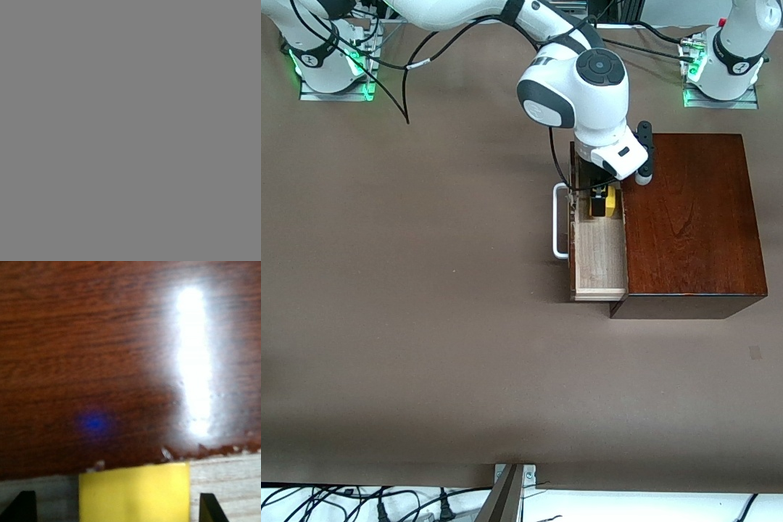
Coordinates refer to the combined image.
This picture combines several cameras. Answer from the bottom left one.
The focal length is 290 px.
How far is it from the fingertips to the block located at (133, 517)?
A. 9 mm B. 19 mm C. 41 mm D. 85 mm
C
